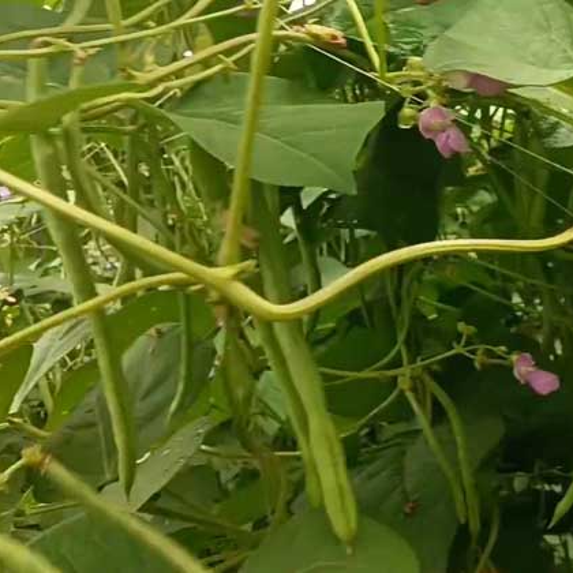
farther item, the surface at (403, 384) vs the pink flower at (476, 83) ... surface at (403, 384)
the surface at (562, 333)/the surface at (311, 142) closer to camera ... surface at (311, 142)
distance the pink flower at (476, 83) to the long bean pod at (85, 292) (mm) ... 196
the broad green leaf at (283, 131) vs the surface at (572, 337) farther ... surface at (572, 337)
depth of the long bean pod at (85, 292) (mm) ... 838
distance between the broad green leaf at (283, 131) and the surface at (311, 142) (mm) ... 15
line length the surface at (572, 337) to the surface at (403, 384) (mm) ... 138
